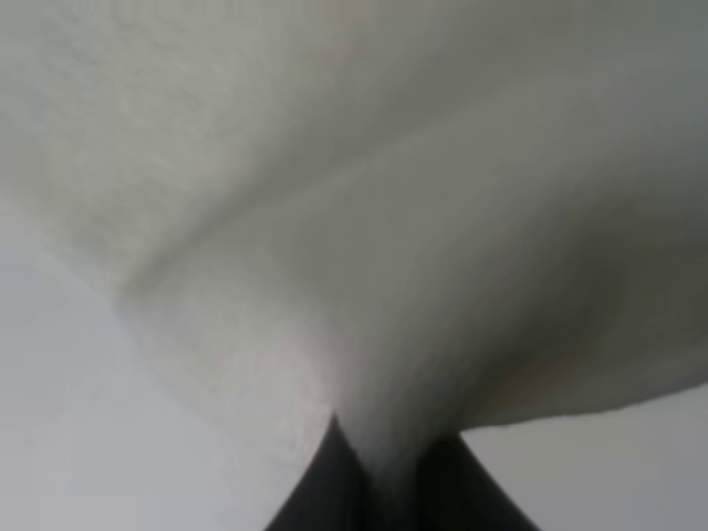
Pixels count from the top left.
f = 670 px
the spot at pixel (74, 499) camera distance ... 0.207 metres
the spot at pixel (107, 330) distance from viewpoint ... 0.192 metres
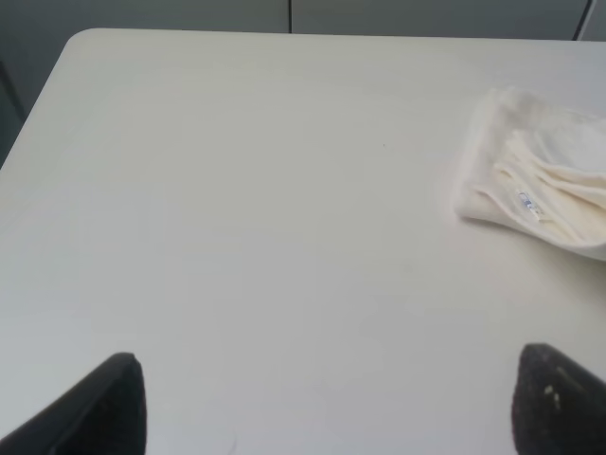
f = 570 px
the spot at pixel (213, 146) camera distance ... 0.518 metres
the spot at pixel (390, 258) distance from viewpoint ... 0.439 metres
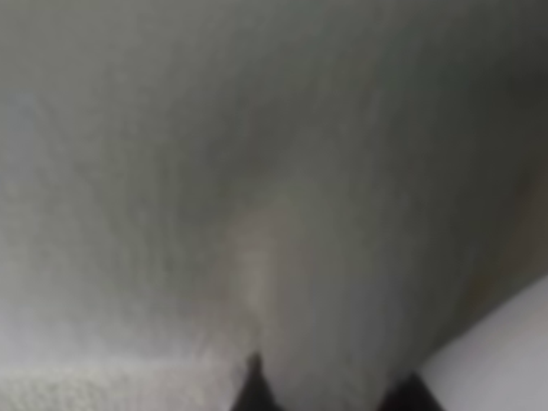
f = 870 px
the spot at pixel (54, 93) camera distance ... 0.092 metres
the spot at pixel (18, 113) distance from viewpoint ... 0.094 metres
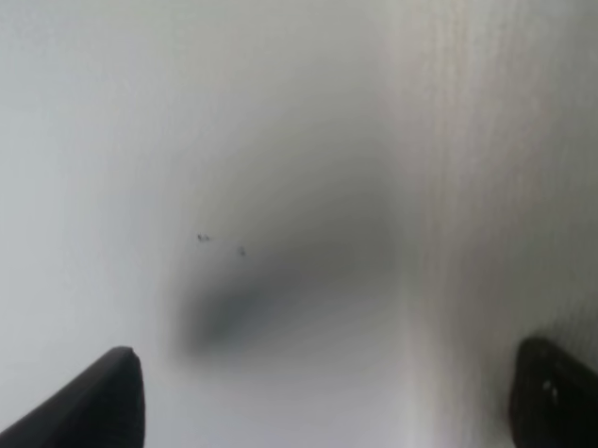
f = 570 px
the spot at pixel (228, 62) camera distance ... 0.111 metres
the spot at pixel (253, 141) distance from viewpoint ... 0.115 metres
